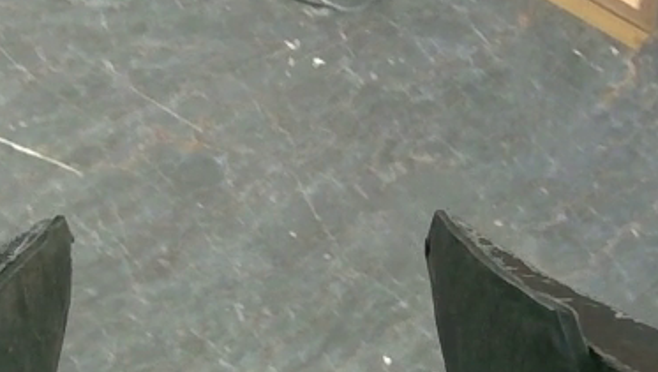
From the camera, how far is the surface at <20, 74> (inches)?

Approximately 19 in

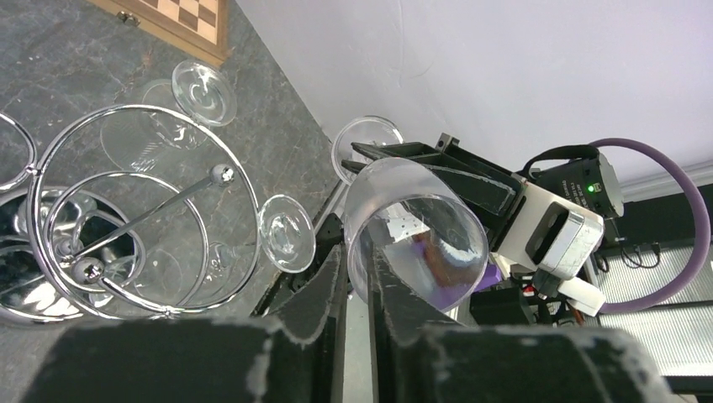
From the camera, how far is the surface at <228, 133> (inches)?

Approximately 24 in

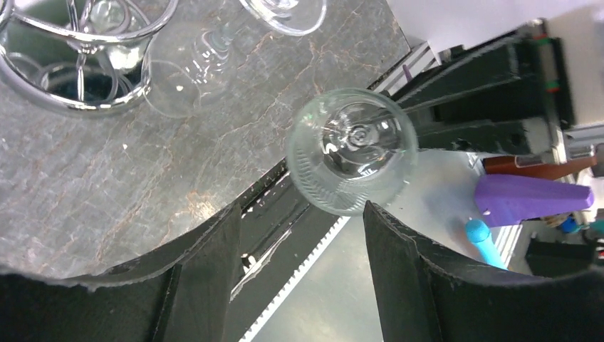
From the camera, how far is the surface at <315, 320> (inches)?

Approximately 17 in

